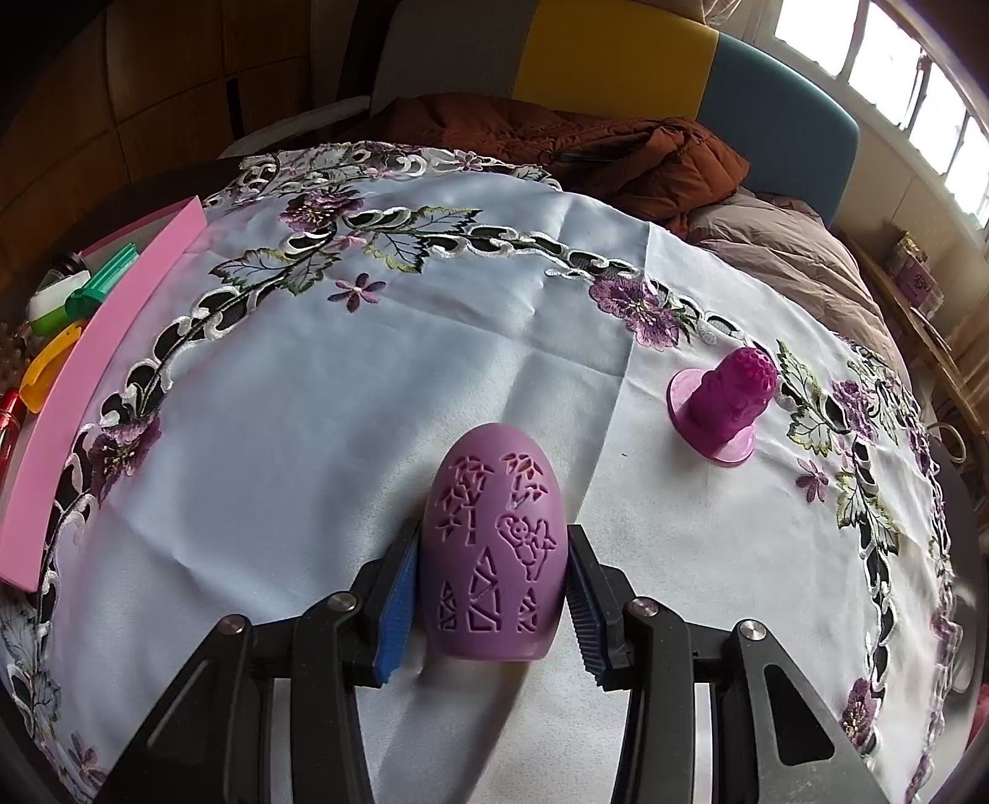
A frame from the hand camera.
Prompt: The floral white cloth at (365, 302) is staying where it is; to get the purple egg-shaped shell there, must it go farther from the camera or closer to it?
Response: Farther

Prompt: When the floral white cloth at (365, 302) is moved to the purple egg-shaped shell, is the motion up or down in the image?
Response: Down

Prompt: If the gripper fingers can only open to 8 centimetres, is the purple egg-shaped shell narrow enough to fit between them? Answer yes or no.
Response: Yes

